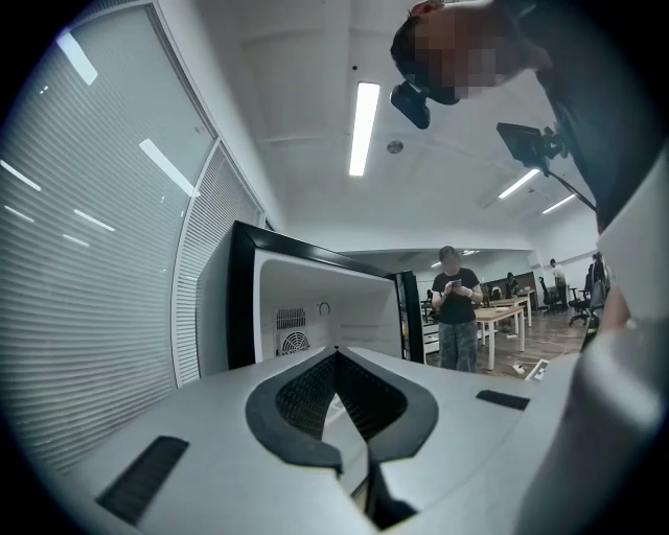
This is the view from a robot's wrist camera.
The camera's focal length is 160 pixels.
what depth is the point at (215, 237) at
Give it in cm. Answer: Estimated at 96.8 cm.
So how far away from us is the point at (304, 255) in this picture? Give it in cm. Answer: Close to 17.6 cm.
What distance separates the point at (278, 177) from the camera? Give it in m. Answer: Close to 2.417 m.
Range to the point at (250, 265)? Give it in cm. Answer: Around 12.5 cm.
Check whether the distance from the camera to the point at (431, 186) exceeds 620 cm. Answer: No.
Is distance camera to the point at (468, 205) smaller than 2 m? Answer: No.
